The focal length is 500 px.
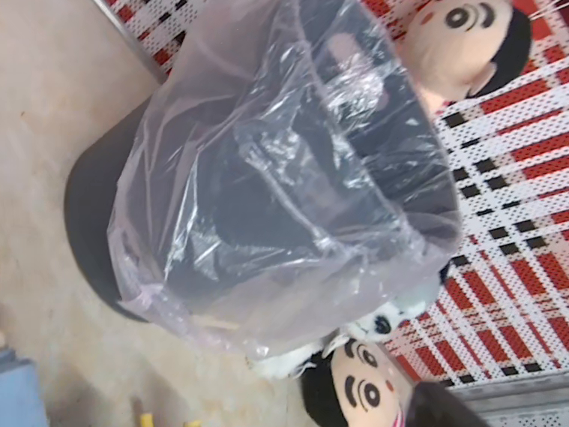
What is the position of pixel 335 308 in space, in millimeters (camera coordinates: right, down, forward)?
(27, 52, 347)

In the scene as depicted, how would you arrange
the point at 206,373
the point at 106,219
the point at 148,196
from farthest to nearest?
the point at 206,373 → the point at 106,219 → the point at 148,196

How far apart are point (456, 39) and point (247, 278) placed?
1.136 feet

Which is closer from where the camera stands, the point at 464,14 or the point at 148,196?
the point at 148,196

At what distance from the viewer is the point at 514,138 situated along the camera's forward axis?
0.73 meters

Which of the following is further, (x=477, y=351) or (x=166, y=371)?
(x=477, y=351)

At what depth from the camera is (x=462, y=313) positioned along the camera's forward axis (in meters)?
0.96

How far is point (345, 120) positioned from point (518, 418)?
0.71m

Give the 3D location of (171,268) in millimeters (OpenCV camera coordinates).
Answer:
(-69, 30, 306)

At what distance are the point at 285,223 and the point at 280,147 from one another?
0.04m

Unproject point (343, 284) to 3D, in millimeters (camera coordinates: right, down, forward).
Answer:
(30, 37, 329)

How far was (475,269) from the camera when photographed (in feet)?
2.91

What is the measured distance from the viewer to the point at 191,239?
1.002ft

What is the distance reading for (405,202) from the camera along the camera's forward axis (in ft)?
1.58

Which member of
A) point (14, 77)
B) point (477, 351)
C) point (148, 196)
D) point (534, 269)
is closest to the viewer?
point (148, 196)

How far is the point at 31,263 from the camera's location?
0.42m

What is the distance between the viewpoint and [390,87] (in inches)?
19.46

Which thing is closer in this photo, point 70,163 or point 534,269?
point 70,163

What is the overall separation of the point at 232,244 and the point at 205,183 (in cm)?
3.7

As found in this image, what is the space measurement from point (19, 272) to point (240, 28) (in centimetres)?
26.7

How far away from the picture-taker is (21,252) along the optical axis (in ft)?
1.35

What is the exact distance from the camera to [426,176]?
487mm

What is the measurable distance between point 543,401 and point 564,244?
293 mm
